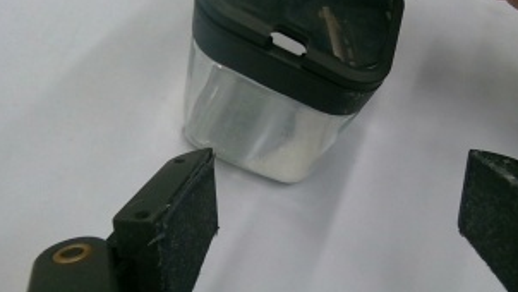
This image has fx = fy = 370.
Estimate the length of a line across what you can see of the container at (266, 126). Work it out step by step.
Real size ≈ 7.0 cm
Edge pixels: (190, 58), (383, 78)
Size in pixels = √((383 − 190)² + (78 − 58)²) = 194 px
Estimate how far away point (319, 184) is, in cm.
20.4
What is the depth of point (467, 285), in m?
0.207
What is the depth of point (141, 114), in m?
0.188
